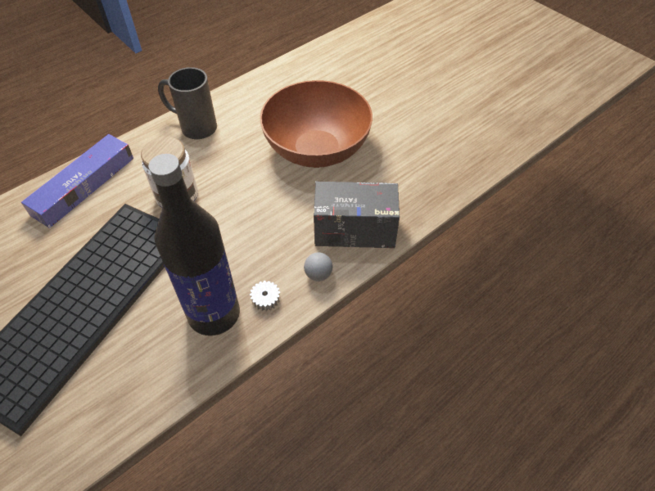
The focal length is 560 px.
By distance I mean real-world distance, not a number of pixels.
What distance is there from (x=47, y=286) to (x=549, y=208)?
5.692 feet

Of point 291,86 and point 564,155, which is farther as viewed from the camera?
point 564,155

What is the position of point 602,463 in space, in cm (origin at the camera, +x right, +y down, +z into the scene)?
(73.7, 58.6, 150.7)

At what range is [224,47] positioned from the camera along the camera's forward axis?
2.64m

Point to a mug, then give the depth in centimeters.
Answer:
(191,102), 96.0 centimeters

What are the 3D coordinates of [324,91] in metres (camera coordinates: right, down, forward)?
(-0.005, -0.282, 1.024)

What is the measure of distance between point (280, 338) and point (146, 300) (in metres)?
0.21

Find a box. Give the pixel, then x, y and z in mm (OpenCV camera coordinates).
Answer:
(78, 181), at (-408, -105, 918)

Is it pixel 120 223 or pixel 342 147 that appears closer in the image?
pixel 120 223

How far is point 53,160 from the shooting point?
219.8 cm

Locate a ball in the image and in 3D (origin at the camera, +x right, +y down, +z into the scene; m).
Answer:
[318, 267], at (-0.014, 0.031, 0.810)

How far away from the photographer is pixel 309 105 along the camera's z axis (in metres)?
1.04

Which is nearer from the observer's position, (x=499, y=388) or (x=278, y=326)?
(x=278, y=326)

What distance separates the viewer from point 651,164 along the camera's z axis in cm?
216.8

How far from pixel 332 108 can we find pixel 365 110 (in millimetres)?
78

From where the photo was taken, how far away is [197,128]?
1008 millimetres

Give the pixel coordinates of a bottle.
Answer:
(193, 253)

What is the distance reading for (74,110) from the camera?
2.37 metres

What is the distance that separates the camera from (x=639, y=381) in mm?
1644

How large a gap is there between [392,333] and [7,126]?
1799 millimetres

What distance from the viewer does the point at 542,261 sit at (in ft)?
6.24
